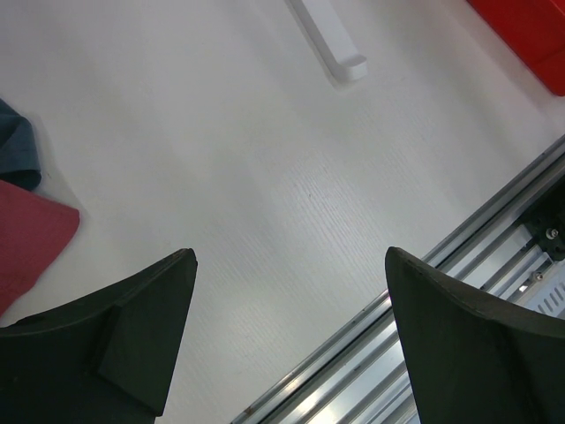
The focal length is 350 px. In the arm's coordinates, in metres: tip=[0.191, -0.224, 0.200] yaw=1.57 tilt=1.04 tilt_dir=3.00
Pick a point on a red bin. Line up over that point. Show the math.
Red bin: at (531, 26)
Going straight down, the gripper lands at: (245, 261)
Gap right in the image ≈ 0.314 m
Gap up in the image ≈ 0.265 m
Image right, in the arm's axes = (cos(yaw), sin(yaw)) = (cos(1.57), sin(1.57)) = (0.001, 1.000)
Image up, in the arm's axes = (-sin(yaw), cos(yaw)) = (-1.000, 0.001)
Move = gap right × image right + gap up × image up = 0.314 × (0.001, 1.000) + 0.265 × (-1.000, 0.001) = (-0.265, 0.314) m
New position = tip + move = (0.191, -0.224) + (-0.265, 0.314) = (-0.074, 0.090) m
Distance to move = √((-0.265)² + 0.314²) = 0.411 m
Lined up to begin with (within 0.02 m)? 0.411 ≥ 0.02, so no
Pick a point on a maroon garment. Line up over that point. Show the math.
Maroon garment: at (38, 225)
Going straight down, the gripper lands at: (245, 261)
Gap right in the image ≈ -0.164 m
Gap up in the image ≈ 0.026 m
Image right, in the arm's axes = (cos(yaw), sin(yaw)) = (cos(1.57), sin(1.57)) = (0.001, 1.000)
Image up, in the arm's axes = (-sin(yaw), cos(yaw)) = (-1.000, 0.001)
Move = gap right × image right + gap up × image up = -0.164 × (0.001, 1.000) + 0.026 × (-1.000, 0.001) = (-0.026, -0.164) m
New position = tip + move = (0.191, -0.224) + (-0.026, -0.164) = (0.165, -0.388) m
Distance to move = √((-0.026)² + (-0.164)²) = 0.166 m
Lined up to begin with (within 0.02 m)? 0.166 ≥ 0.02, so no
